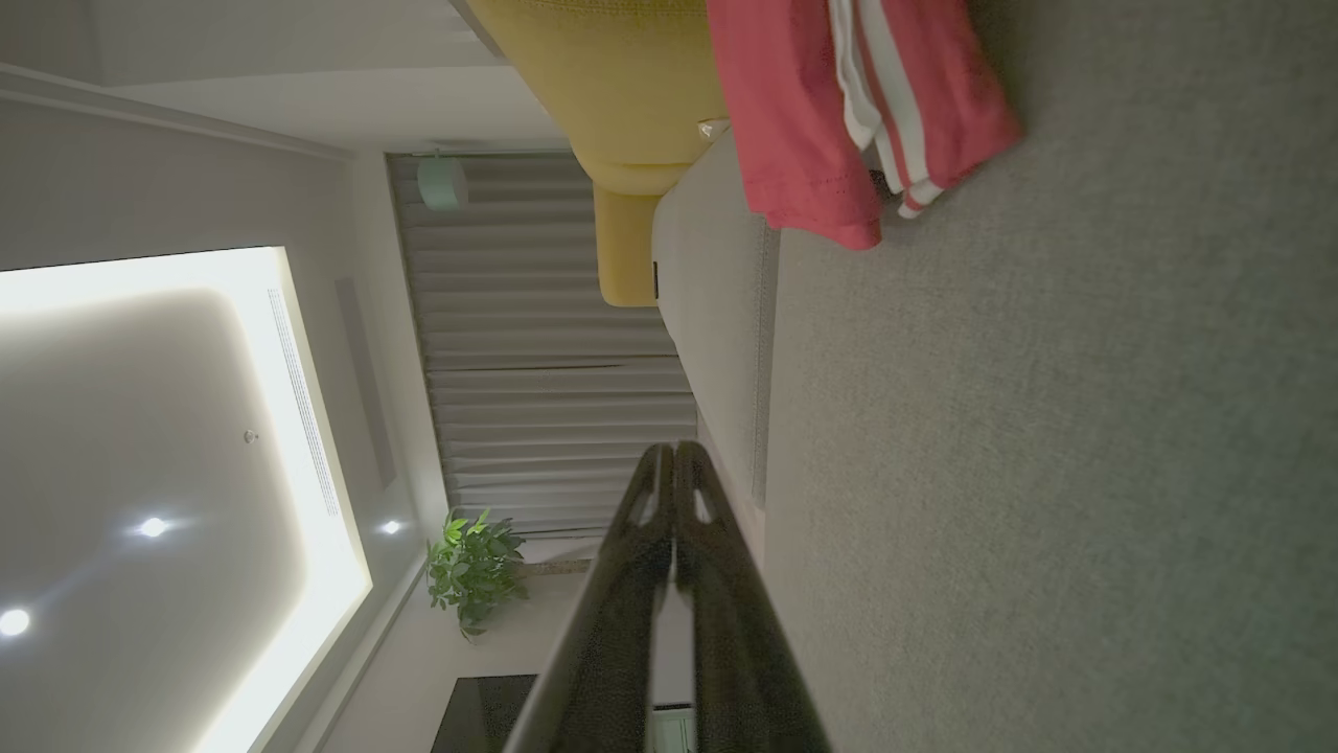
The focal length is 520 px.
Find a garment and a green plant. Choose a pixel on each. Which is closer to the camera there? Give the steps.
Garment: at (794, 116), depth ≈ 19.4 cm
Green plant: at (470, 565), depth ≈ 344.3 cm
Compare the depths: 19.4 < 344.3
Answer: garment
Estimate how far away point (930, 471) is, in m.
0.189
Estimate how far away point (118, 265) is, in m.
1.843
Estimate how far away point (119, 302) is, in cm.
185.0
